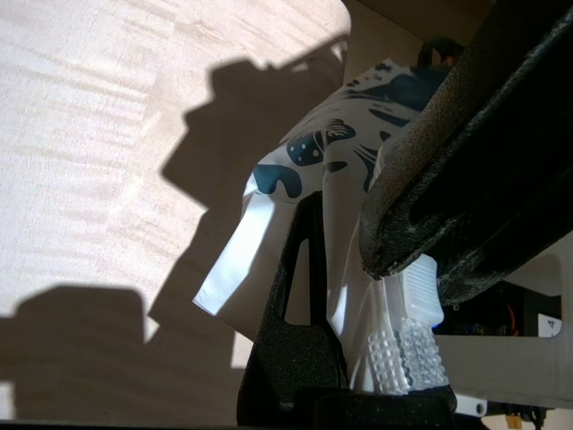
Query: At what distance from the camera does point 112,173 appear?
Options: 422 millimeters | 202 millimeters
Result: 202 millimeters
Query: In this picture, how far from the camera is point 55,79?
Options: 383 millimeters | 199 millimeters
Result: 199 millimeters
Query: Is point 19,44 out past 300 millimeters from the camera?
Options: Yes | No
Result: No
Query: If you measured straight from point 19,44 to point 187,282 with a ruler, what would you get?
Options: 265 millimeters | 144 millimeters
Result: 144 millimeters
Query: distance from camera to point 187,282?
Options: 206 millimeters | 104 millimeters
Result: 206 millimeters
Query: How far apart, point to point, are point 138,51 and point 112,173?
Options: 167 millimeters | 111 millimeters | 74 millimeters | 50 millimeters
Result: 74 millimeters
